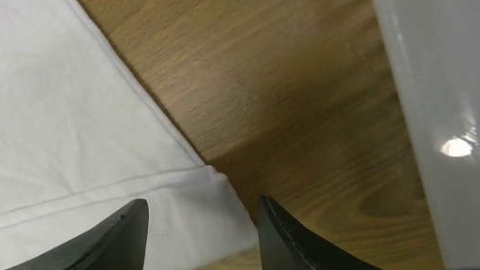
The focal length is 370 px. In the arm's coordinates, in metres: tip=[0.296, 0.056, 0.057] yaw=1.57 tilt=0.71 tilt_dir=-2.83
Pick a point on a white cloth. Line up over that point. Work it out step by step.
White cloth: at (38, 135)
Spot straight below the gripper: (221, 185)
Offset right in the image ≈ -0.099 m
Offset up in the image ≈ 0.023 m
Image right, in the arm's axes = (cos(yaw), sin(yaw)) = (cos(1.57), sin(1.57)) = (0.001, 1.000)
Image up, in the arm's axes = (-sin(yaw), cos(yaw)) = (-1.000, 0.001)
Move = offset right * image right + offset up * image up = -0.099 * (0.001, 1.000) + 0.023 * (-1.000, 0.001) = (-0.023, -0.099) m
New position = tip + move = (0.296, 0.056) + (-0.023, -0.099) = (0.273, -0.043) m
Distance to move = sqrt((-0.023)^2 + (-0.099)^2) = 0.102 m
Lined up before moving (within 0.02 m)? 0.102 >= 0.02, so no
